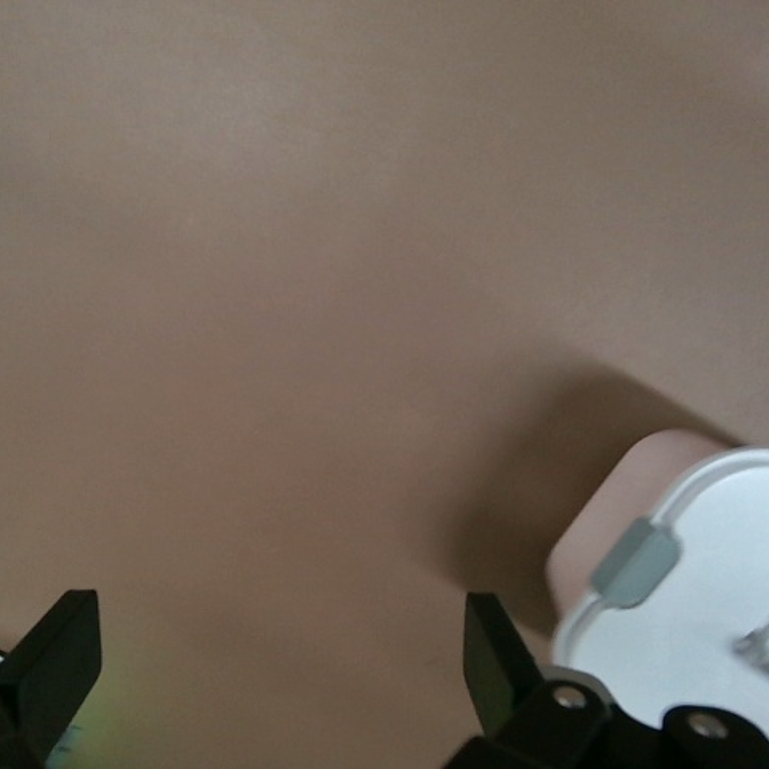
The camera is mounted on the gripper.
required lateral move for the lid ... right
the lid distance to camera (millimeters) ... 432
